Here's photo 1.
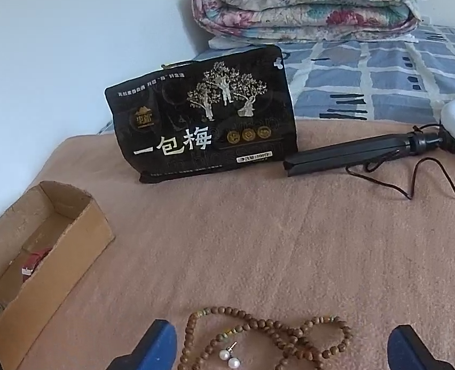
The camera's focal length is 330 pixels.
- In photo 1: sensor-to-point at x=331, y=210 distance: 33.9 centimeters
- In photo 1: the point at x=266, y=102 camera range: 39.2 centimeters
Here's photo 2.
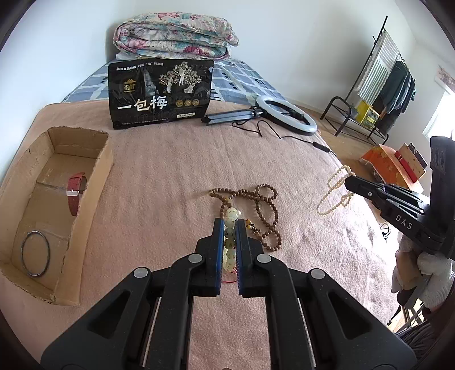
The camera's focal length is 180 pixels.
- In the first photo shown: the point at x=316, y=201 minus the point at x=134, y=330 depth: 7.7 centimeters
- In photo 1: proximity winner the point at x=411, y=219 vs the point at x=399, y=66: the point at x=411, y=219
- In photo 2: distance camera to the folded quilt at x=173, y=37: 71.6 centimeters
